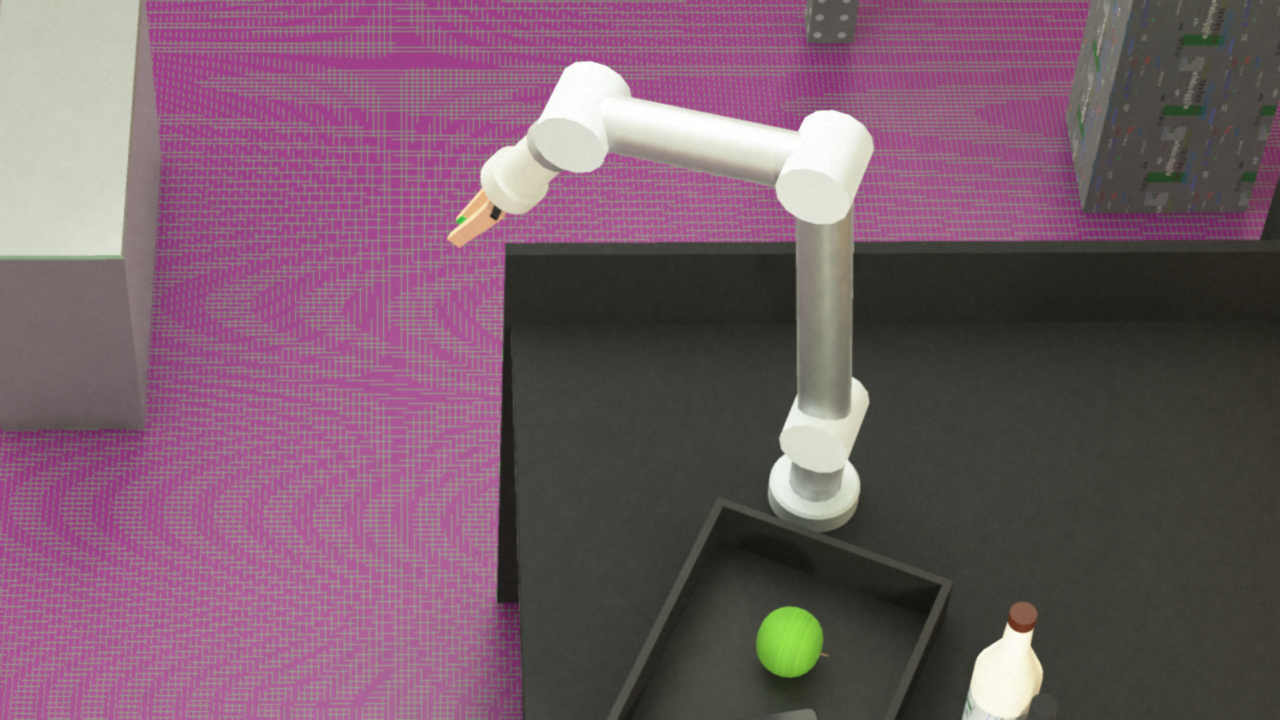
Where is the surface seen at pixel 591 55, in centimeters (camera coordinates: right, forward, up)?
(-8.0, 522.1, 50.5)

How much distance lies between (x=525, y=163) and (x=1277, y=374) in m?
1.09

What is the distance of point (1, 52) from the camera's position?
4.62 metres

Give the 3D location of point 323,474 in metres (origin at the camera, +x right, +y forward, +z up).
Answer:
(-0.468, 4.650, -0.169)

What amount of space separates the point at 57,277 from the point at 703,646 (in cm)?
120.5

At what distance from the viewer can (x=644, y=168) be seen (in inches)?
199.49

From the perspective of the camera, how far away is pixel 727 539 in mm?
3824

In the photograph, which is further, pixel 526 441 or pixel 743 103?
pixel 743 103

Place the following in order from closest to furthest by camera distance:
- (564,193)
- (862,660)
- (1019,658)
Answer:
1. (1019,658)
2. (862,660)
3. (564,193)

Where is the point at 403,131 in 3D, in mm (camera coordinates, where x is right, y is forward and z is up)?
(-383, 5092, 370)

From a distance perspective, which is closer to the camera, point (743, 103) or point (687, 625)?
point (687, 625)

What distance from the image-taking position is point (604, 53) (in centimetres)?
522.5

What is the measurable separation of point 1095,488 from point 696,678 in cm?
58.4

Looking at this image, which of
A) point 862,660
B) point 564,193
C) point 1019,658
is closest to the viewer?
point 1019,658

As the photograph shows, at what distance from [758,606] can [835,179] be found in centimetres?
63.3

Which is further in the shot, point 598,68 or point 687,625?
point 687,625

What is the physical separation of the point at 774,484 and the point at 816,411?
17.8 centimetres

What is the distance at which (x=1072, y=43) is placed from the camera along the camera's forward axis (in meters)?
5.29

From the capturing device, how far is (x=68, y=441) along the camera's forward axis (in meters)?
4.67

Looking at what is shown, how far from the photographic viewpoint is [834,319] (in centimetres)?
358.1

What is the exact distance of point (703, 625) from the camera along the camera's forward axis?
375.4cm

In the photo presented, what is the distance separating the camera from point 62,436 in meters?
4.67

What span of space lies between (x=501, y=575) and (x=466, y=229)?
2.995ft
